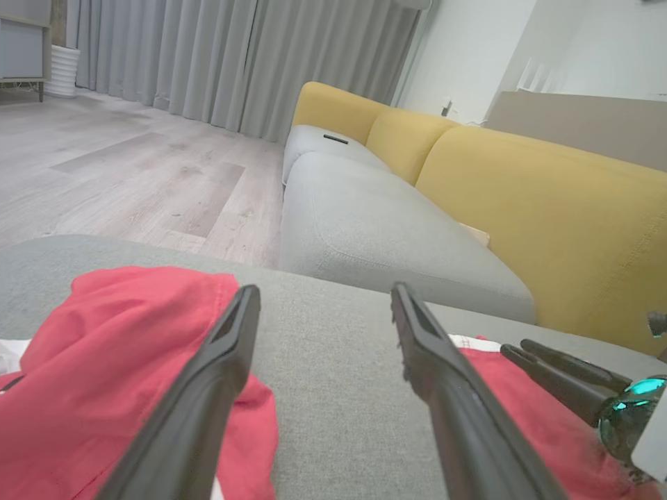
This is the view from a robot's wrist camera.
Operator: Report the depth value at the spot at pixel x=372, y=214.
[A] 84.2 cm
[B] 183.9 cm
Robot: A
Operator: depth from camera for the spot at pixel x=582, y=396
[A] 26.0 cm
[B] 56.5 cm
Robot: A
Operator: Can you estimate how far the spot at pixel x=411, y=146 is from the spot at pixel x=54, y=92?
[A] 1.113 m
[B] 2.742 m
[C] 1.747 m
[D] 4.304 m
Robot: B
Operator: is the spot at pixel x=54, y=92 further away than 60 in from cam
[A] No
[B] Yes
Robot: B
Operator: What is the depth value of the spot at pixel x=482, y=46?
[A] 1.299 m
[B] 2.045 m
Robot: B
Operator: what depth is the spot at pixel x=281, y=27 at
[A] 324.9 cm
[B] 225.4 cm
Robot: A
